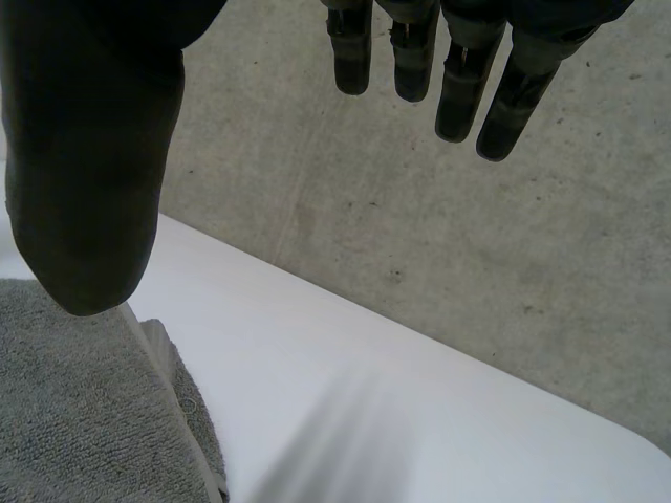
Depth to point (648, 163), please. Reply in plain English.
It's 21.2 inches away.
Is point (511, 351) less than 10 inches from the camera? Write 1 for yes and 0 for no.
0
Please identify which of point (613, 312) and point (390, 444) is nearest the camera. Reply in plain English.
point (390, 444)
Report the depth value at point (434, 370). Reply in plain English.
About 22.8 inches from the camera.
